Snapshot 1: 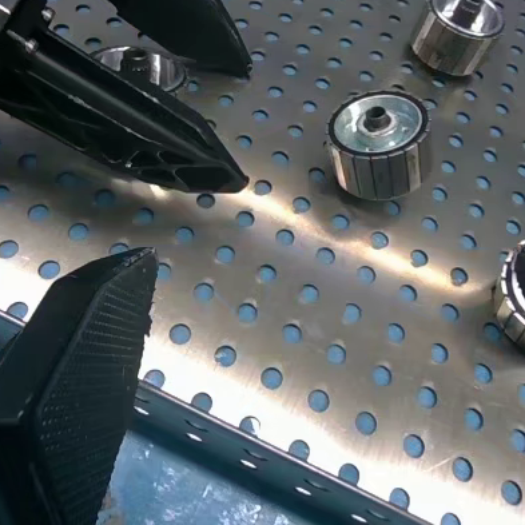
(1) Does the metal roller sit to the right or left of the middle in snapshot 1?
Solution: right
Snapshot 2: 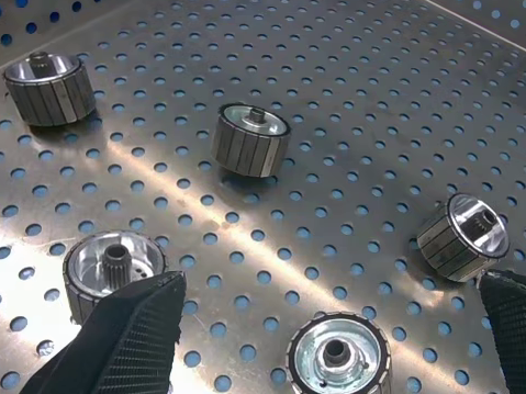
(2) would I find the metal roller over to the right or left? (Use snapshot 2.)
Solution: left
